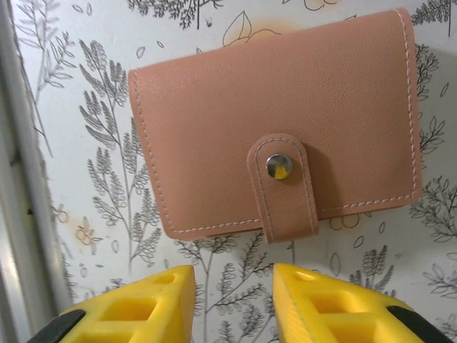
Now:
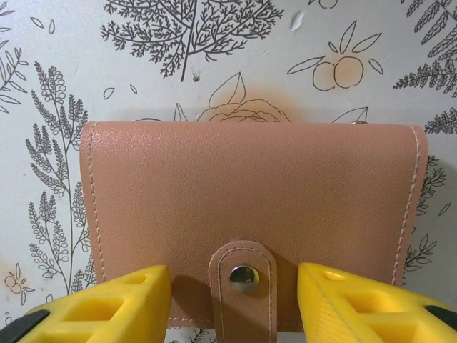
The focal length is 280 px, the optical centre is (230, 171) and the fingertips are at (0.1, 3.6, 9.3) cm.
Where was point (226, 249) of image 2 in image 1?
[259, 143]
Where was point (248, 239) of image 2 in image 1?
[276, 132]
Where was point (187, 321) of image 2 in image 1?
[238, 225]
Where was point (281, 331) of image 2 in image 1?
[321, 218]
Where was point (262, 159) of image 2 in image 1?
[274, 60]
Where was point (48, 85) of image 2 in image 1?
[92, 56]
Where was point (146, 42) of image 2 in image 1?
[164, 4]
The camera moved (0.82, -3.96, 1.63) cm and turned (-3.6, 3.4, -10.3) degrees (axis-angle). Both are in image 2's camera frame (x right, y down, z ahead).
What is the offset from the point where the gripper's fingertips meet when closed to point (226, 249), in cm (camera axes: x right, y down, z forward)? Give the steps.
Same point in image 1: (259, 143)
Lens distortion: small
With the camera's turn undone = (259, 143) rotated by (3.6, -3.4, 10.3) degrees = (249, 130)
Disparity in y = 130 − 249 = -119 px
Pixels from centre = 130 − 171 = -41 px
Depth = (focal length × move down − pixels from centre × move ahead) ÷ disparity = (280 × (-3.96) − (-41) × 1.63) ÷ (-119) = (-1108.8 − (-66.83)) ÷ (-119) = -1041.97 ÷ (-119) = 8.8 cm
Right of the camera = (x − centre x) × depth ÷ focal length = (226 − 230) × 8.8 ÷ 280 = -0.1 cm
Down from the camera = (y − centre y) × depth ÷ focal length = (249 − 171) × 8.8 ÷ 280 = 2.5 cm
From the fingertips = (right, down, depth) − fingertips = (-0.1, 2.5, 8.8) − (0.1, 3.6, 9.3) = (-0.2, -1.1, -0.5) cm
Would the fingertips close on that exact spot? maybe
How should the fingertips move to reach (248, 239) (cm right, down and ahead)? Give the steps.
Same point in image 1: (276, 132)
Lens distortion: small
With the camera's turn undone = (276, 132) rotated by (3.6, -3.4, 10.3) degrees = (267, 122)
Disparity in y = 122 − 239 = -117 px
Pixels from centre = 122 − 171 = -49 px
Depth = (focal length × move down − pixels from centre × move ahead) ÷ disparity = (280 × (-3.96) − (-49) × 1.63) ÷ (-117) = (-1108.8 − (-79.87)) ÷ (-117) = -1028.93 ÷ (-117) = 8.8 cm
Right of the camera = (x − centre x) × depth ÷ focal length = (248 − 230) × 8.8 ÷ 280 = 0.6 cm
Down from the camera = (y − centre y) × depth ÷ focal length = (239 − 171) × 8.8 ÷ 280 = 2.1 cm
From the fingertips = (right, down, depth) − fingertips = (0.6, 2.1, 8.8) − (0.1, 3.6, 9.3) = (0.5, -1.5, -0.5) cm
Would the fingertips close on that exact spot? maybe
